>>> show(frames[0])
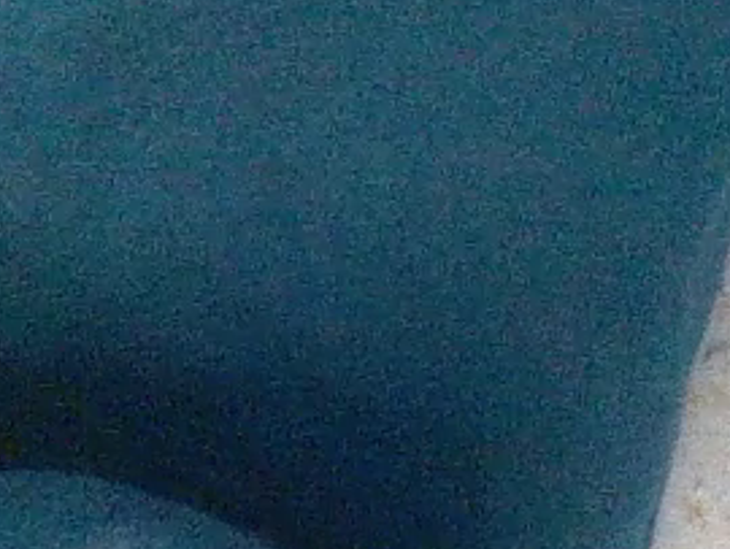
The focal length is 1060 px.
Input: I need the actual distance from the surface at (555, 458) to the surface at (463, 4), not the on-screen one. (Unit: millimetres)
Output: 56 millimetres.
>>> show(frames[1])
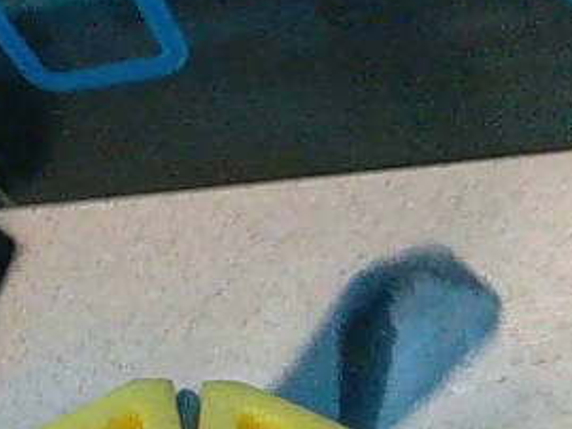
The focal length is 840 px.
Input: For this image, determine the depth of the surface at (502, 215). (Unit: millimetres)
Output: 612 millimetres.
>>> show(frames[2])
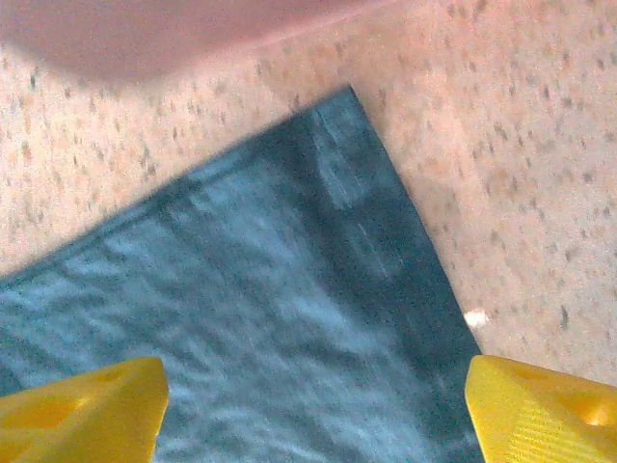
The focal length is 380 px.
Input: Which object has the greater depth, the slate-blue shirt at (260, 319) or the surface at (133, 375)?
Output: The slate-blue shirt at (260, 319).
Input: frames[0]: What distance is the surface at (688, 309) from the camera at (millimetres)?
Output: 125 millimetres.
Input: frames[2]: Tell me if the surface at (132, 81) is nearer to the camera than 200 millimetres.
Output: Yes.
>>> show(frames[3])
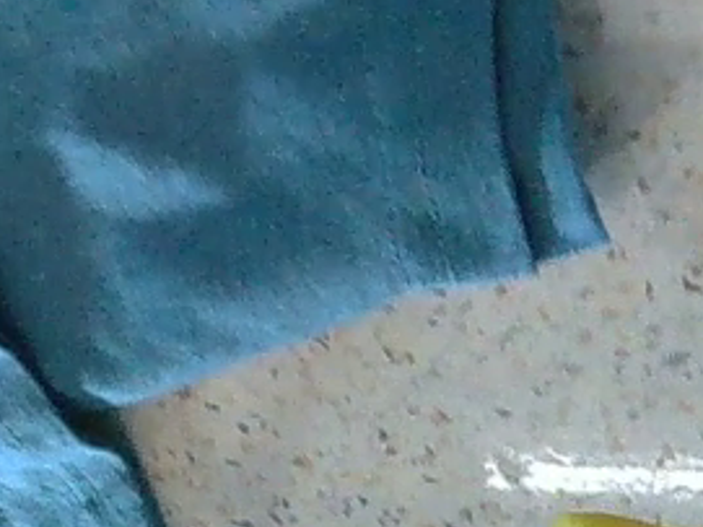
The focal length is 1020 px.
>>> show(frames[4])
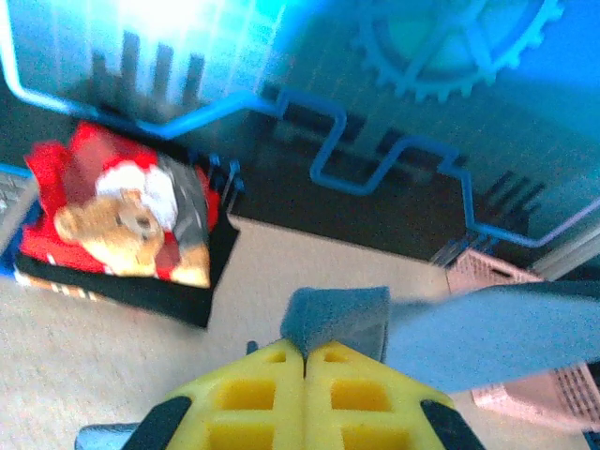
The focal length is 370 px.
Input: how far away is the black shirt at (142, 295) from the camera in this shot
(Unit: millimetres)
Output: 491 millimetres.
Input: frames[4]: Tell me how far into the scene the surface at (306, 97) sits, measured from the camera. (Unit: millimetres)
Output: 554 millimetres.
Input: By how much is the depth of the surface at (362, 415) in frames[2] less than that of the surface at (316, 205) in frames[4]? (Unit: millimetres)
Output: 572 millimetres.
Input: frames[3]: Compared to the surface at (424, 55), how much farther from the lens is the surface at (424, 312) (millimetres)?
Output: 29 millimetres.
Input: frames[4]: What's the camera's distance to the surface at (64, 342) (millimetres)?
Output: 475 millimetres.
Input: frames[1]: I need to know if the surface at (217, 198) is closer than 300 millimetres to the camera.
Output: No.
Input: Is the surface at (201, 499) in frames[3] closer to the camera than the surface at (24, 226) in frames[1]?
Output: Yes.
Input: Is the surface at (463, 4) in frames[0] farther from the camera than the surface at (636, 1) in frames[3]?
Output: No.
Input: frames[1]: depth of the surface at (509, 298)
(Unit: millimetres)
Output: 579 millimetres.
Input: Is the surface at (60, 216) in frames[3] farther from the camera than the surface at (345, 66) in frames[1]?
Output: No.
